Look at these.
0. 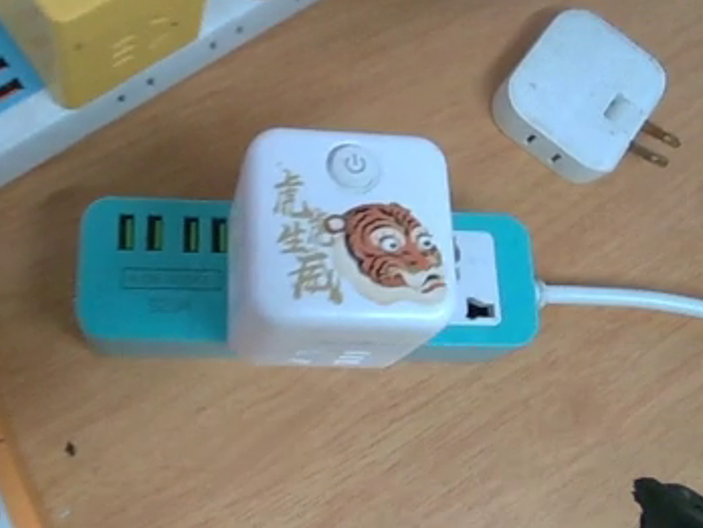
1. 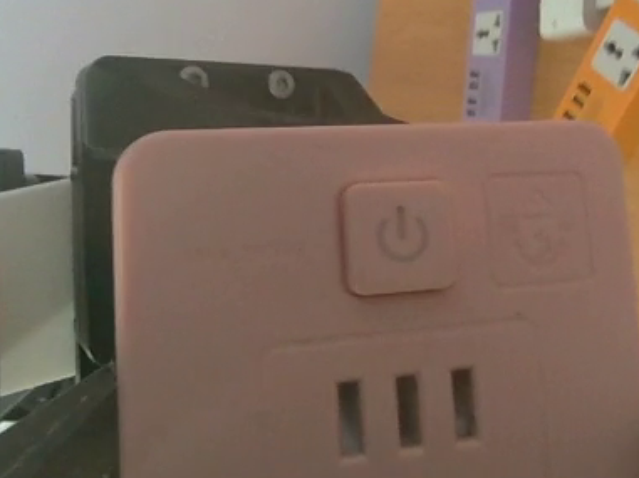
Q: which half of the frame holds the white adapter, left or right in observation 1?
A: right
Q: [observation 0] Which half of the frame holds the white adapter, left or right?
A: right
